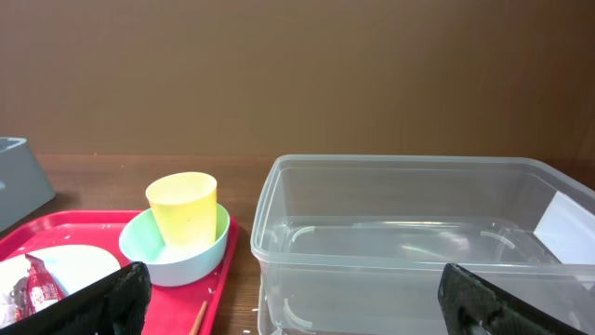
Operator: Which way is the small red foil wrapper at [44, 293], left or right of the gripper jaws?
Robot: Easy: left.
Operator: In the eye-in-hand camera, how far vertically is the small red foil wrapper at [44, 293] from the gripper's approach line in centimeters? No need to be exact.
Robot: Just 16 cm down.
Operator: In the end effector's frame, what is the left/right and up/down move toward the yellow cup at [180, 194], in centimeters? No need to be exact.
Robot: It's 13 cm left and 10 cm down in the gripper's frame.
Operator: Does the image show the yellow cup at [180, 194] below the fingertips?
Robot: No.
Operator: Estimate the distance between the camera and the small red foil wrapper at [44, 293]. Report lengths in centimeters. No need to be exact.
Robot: It's about 28 cm away.
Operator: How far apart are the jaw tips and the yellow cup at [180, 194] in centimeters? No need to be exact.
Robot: Approximately 27 cm.
